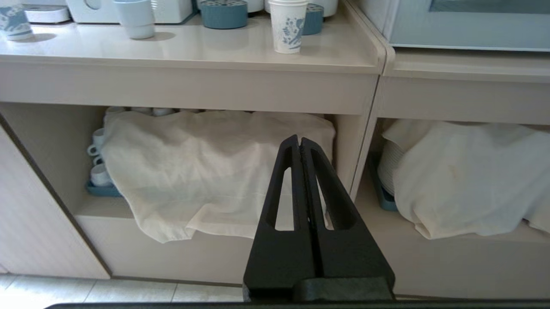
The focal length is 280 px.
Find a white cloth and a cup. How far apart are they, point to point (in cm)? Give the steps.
White cloth: at (190, 161), depth ≈ 80.9 cm
Cup: at (136, 20), depth ≈ 59.5 cm
Difference in the image plane ≈ 30.8 cm
Depth difference = 80.9 - 59.5 = 21.4 cm
Total distance = √(difference in the image plane² + depth difference²) = √(30.8² + 21.4²) = 37.5 cm
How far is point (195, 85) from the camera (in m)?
0.551
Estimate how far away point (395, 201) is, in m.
0.812
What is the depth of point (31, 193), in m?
0.767
